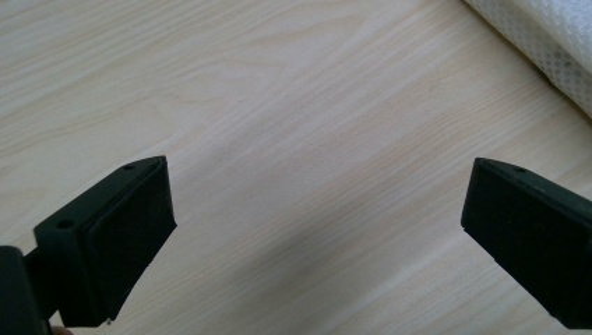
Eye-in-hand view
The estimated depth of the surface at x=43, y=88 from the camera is 17.5 centimeters.
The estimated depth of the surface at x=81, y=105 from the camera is 17.2 centimeters.
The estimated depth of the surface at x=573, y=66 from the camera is 15.1 centimeters.
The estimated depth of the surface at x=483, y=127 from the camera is 16.0 centimeters.
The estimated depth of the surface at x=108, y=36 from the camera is 18.3 centimeters.
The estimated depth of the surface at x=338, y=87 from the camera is 16.9 centimeters.
